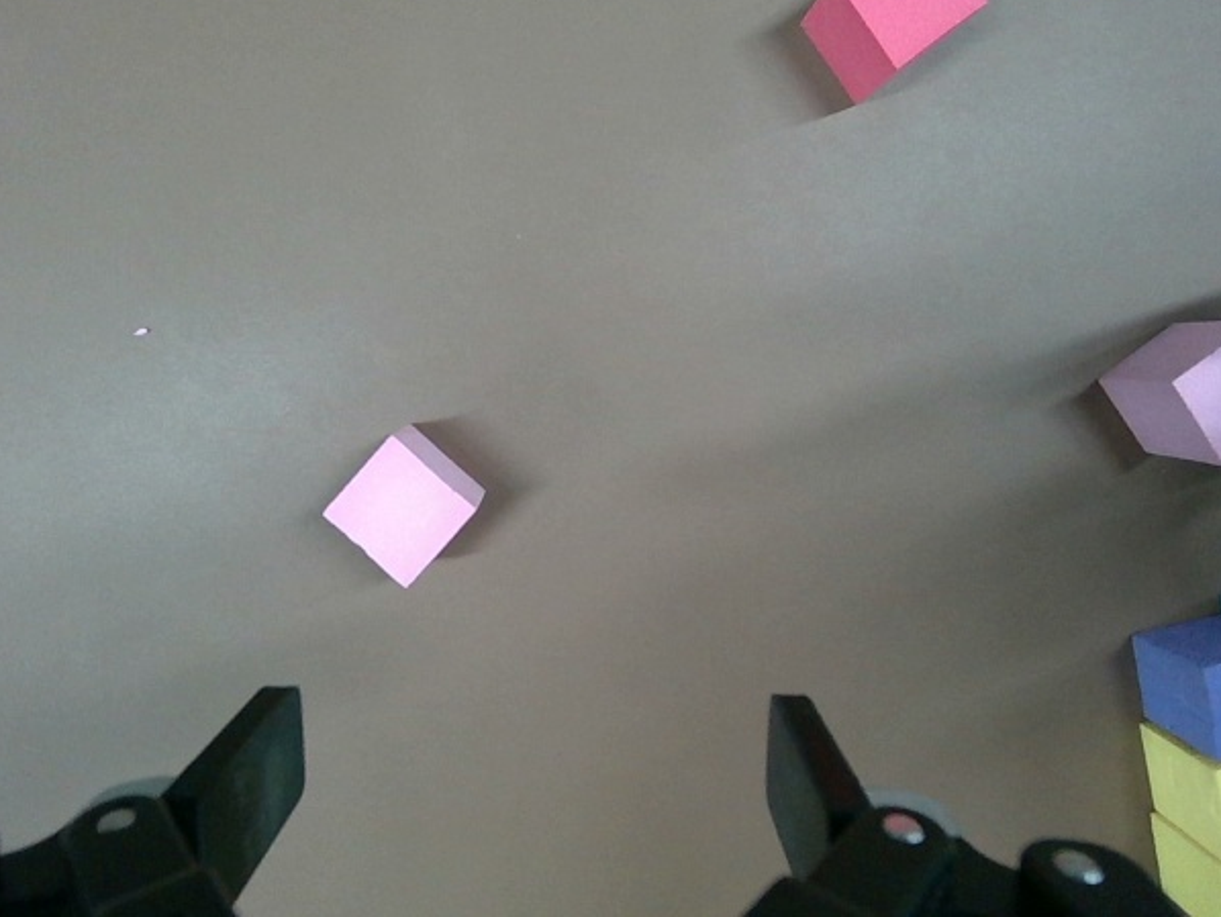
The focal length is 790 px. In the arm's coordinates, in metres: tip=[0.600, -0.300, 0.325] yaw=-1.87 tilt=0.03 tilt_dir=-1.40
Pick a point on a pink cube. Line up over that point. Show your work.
Pink cube: pixel (409, 499)
Spot straight below the gripper: (554, 497)
Error right in the picture ~ -0.078 m
Error up in the picture ~ 0.009 m
Picture right, in the arm's axes = (cos(yaw), sin(yaw)) = (cos(-1.87), sin(-1.87)) = (-0.295, -0.956)
Picture up, in the arm's axes = (-sin(yaw), cos(yaw)) = (0.956, -0.295)
Move = error right * picture right + error up * picture up = -0.078 * (-0.295, -0.956) + 0.009 * (0.956, -0.295) = (0.032, 0.072) m
Target = tip + move = (0.600, -0.300) + (0.032, 0.072) = (0.632, -0.228) m
Distance to move = sqrt(0.032**2 + 0.072**2) = 0.079 m
Already lined up (within 0.02 m)? 0.079 >= 0.02, so no
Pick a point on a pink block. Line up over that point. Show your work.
Pink block: pixel (1173, 391)
Spot straight below the gripper: (554, 497)
Error right in the picture ~ 0.347 m
Error up in the picture ~ 0.060 m
Picture right, in the arm's axes = (cos(yaw), sin(yaw)) = (cos(-1.87), sin(-1.87)) = (-0.295, -0.956)
Picture up, in the arm's axes = (-sin(yaw), cos(yaw)) = (0.956, -0.295)
Move = error right * picture right + error up * picture up = 0.347 * (-0.295, -0.956) + 0.060 * (0.956, -0.295) = (-0.045, -0.349) m
Target = tip + move = (0.600, -0.300) + (-0.045, -0.349) = (0.555, -0.649) m
Distance to move = sqrt((-0.045)**2 + (-0.349)**2) = 0.352 m
Already lined up (within 0.02 m)? 0.352 >= 0.02, so no
